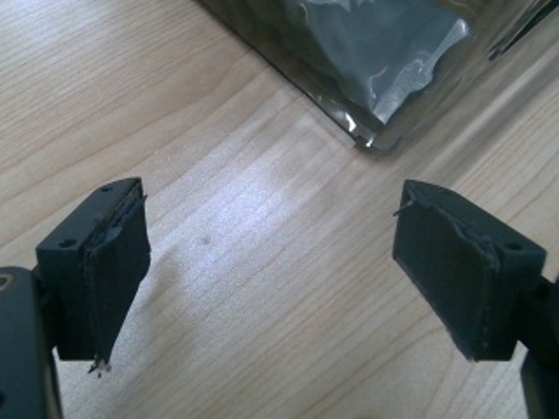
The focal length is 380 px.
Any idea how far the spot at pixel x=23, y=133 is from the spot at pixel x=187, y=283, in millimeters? 85 millimeters.
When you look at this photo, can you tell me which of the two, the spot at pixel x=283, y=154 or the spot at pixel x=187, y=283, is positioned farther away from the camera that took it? The spot at pixel x=283, y=154.
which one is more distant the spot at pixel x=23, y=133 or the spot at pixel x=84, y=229 The spot at pixel x=23, y=133.
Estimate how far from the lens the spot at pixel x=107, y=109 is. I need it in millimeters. 142 millimeters.
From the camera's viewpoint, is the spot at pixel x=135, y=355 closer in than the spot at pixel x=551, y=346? No.
